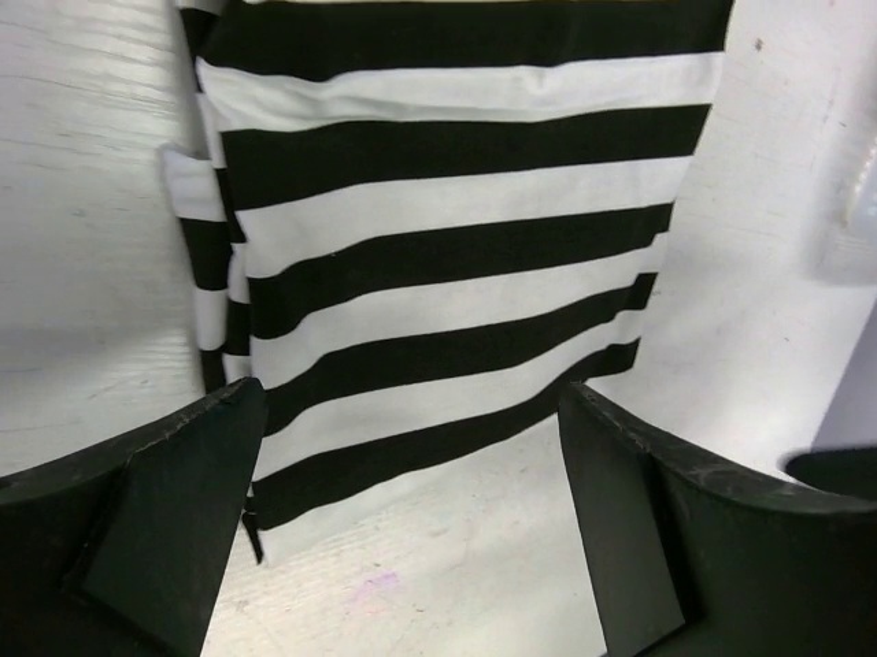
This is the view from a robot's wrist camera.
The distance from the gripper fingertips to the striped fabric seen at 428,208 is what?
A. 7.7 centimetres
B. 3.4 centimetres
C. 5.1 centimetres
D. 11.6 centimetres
A. 7.7 centimetres
